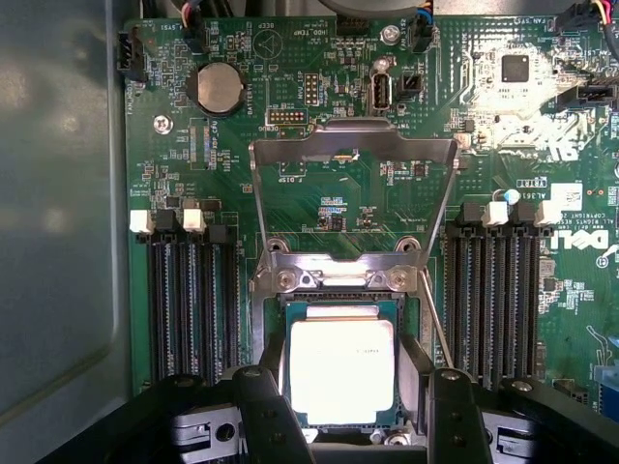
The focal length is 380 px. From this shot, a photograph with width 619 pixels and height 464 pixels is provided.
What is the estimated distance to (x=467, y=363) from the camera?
0.158m

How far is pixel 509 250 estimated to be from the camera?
0.154 m

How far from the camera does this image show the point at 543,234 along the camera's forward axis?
0.144 metres

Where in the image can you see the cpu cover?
(386, 145)

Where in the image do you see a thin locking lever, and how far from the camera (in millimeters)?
(435, 318), 143 millimeters

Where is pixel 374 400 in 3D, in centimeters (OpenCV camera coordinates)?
(2.6, 6.6, 15.2)

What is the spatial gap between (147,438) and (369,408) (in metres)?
0.094

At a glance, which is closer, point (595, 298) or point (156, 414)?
point (156, 414)

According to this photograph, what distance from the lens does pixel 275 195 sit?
0.520 ft

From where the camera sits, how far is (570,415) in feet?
0.279

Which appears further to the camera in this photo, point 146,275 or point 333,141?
point 146,275

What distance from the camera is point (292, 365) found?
0.494 feet

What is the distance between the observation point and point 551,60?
154mm

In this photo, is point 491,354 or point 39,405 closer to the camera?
point 39,405

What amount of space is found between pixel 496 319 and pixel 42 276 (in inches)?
6.50

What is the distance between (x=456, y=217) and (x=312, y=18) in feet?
0.327

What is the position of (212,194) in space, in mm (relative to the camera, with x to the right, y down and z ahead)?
(-40, -17, 159)

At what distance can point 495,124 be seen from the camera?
0.511 ft

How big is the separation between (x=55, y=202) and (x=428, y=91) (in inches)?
5.63
